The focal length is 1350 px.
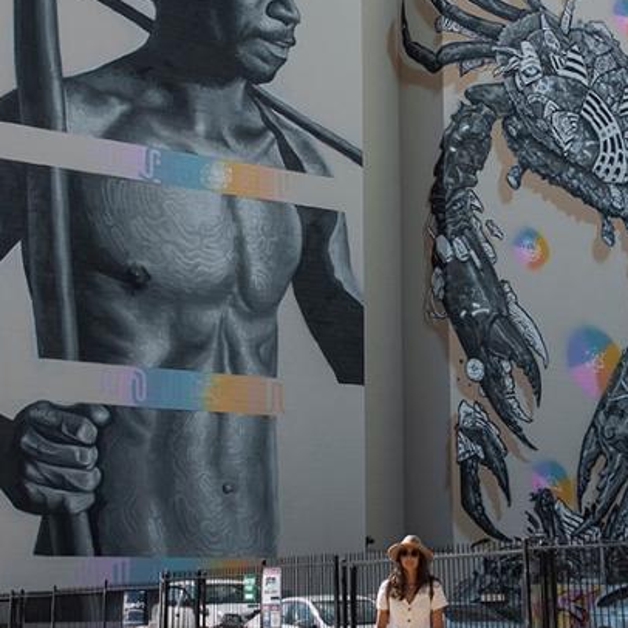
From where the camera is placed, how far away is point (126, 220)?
138 feet

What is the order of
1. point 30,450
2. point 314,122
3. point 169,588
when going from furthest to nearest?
point 314,122 → point 30,450 → point 169,588

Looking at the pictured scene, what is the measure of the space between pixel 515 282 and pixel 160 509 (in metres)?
16.4

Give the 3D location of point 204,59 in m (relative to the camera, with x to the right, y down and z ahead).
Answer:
(-3.61, -8.44, 44.95)

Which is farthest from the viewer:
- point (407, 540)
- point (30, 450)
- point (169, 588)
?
point (30, 450)

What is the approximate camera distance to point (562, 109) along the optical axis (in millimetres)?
52164

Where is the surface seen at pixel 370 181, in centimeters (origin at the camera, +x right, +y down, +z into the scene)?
(211, -494, 5051)

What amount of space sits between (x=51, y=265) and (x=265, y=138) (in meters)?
9.06

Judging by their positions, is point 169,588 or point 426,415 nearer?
point 169,588

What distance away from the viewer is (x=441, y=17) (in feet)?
165

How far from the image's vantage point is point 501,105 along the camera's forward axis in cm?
5036

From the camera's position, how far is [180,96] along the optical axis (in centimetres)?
4406

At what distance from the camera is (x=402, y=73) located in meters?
51.8

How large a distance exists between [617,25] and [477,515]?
72.2ft

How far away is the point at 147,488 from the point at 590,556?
2517cm

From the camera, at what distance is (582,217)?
170ft

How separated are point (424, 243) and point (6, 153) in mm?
15918

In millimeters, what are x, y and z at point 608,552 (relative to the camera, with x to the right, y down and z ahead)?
(3909, 3170, 17885)

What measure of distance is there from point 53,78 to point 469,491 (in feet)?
62.8

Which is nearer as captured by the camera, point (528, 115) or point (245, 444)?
point (245, 444)

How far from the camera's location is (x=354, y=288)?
45.5 meters

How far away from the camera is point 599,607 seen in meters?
17.2
